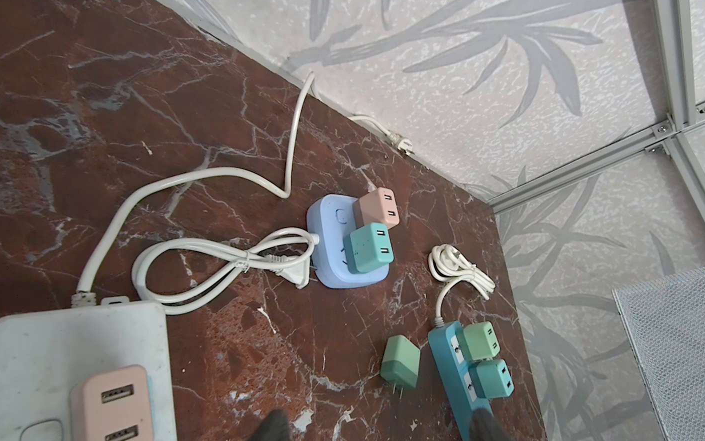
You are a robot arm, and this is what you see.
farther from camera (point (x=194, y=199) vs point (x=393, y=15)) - Point (x=393, y=15)
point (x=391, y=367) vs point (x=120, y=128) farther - Point (x=391, y=367)
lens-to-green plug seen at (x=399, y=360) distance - 15 inches
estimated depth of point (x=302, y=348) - 13 inches
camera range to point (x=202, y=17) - 16 inches
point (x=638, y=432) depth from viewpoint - 22 inches
